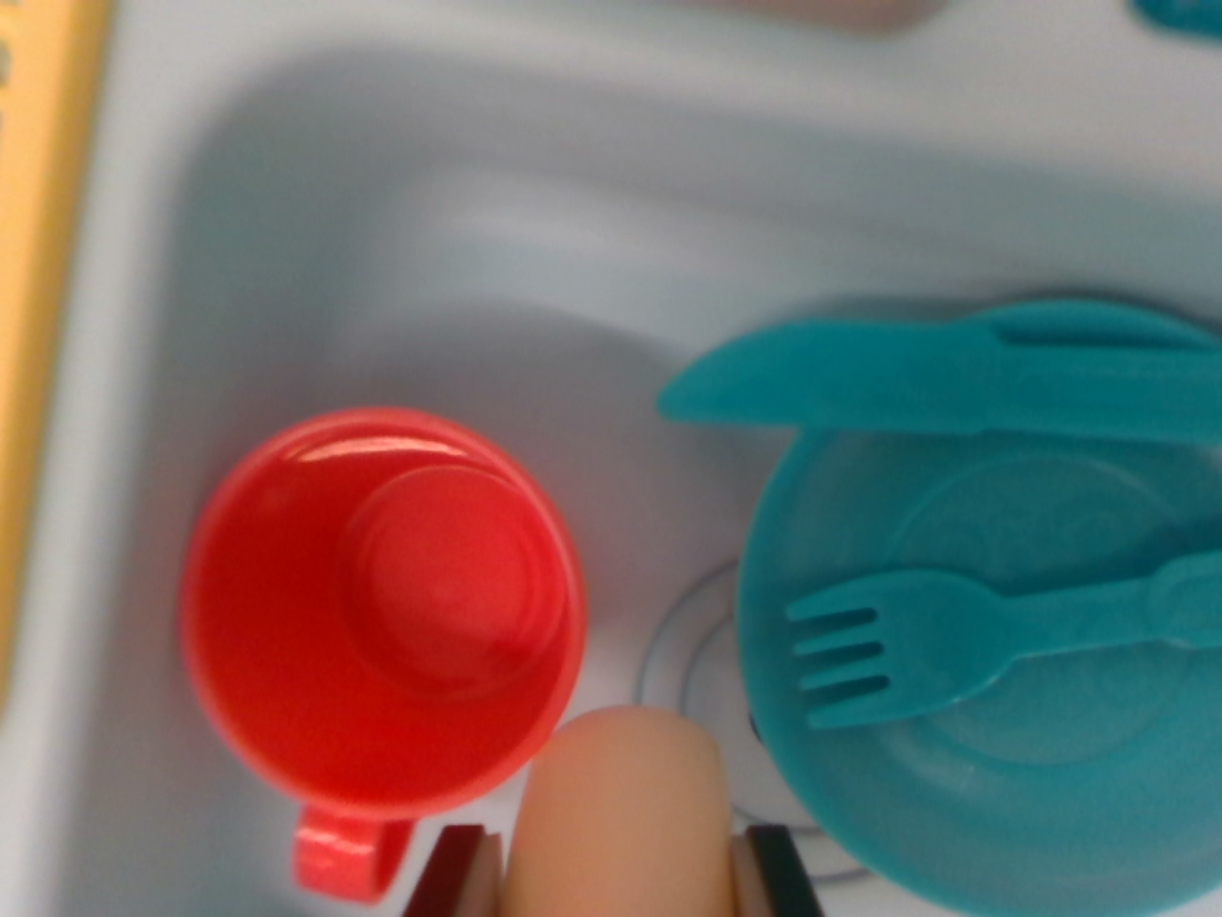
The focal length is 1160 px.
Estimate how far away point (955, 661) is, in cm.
19.1
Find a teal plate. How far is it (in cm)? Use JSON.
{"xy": [1022, 765], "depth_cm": 19.3}
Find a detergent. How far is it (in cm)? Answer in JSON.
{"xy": [627, 812], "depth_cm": 14.4}
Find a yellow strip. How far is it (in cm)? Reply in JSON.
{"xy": [41, 247], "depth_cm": 14.3}
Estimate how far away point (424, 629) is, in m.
0.206
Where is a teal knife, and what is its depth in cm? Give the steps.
Position in the image: (936, 373)
Edge pixels: (939, 432), (943, 323)
Apparent size = sqrt((943 - 939)^2 + (432 - 323)^2) = 109 px
True size: about 1.7 cm
Depth = focal length * true size / apparent size = 1160 * 1.7 / 109 = 18.1 cm
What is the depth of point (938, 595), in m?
0.192
